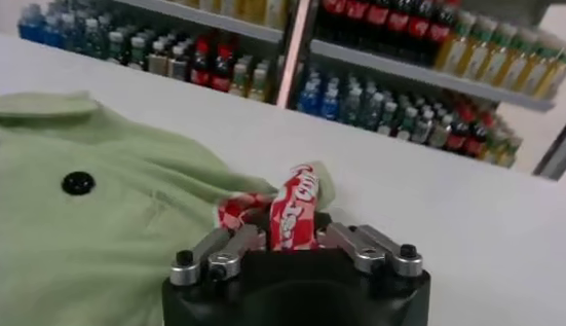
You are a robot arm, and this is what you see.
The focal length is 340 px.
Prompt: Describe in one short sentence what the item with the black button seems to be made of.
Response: It seems to be made of soft woven fabric.

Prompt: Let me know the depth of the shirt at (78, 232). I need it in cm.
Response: 19.0

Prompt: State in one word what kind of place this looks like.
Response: Store

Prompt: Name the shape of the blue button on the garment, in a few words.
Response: The button is black, and round.

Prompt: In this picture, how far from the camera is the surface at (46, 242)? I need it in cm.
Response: 18.0

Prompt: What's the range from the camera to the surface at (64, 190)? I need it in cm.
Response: 21.3

